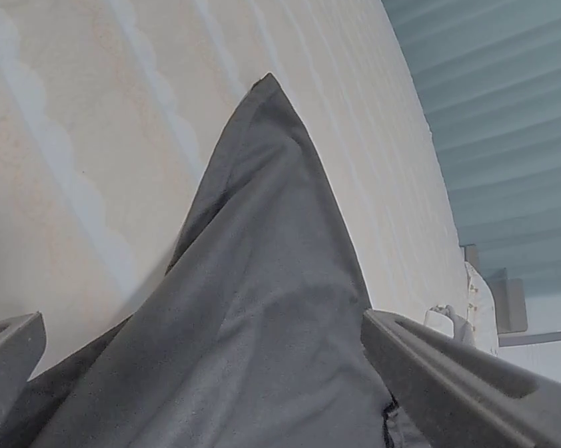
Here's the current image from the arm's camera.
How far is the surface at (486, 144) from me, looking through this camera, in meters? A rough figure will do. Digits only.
1.41
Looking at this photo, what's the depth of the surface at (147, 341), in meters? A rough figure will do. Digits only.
0.14
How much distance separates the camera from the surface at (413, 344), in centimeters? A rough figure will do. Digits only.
8
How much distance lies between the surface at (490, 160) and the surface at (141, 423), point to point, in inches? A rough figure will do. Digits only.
66
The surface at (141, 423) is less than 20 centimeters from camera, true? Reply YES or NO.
YES
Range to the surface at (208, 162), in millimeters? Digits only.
202
